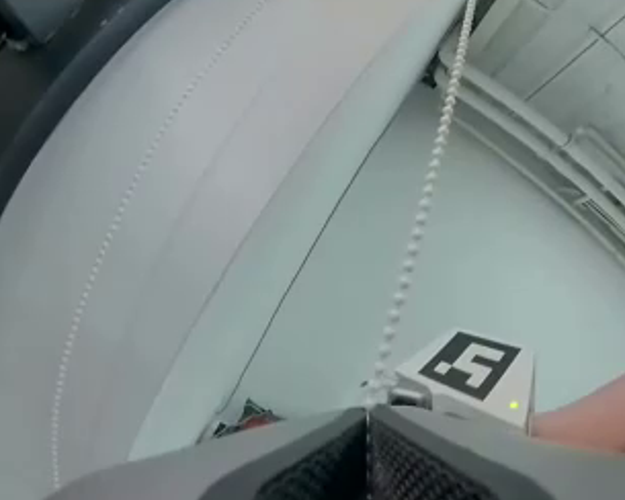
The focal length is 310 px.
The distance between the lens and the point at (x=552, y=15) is 1.172 m.
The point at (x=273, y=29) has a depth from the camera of 0.275 m.
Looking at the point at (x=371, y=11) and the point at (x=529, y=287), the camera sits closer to the point at (x=371, y=11).
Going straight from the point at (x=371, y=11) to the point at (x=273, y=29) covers 0.108 m.
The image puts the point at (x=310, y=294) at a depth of 1.781 m.
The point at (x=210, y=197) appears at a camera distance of 0.249 m.
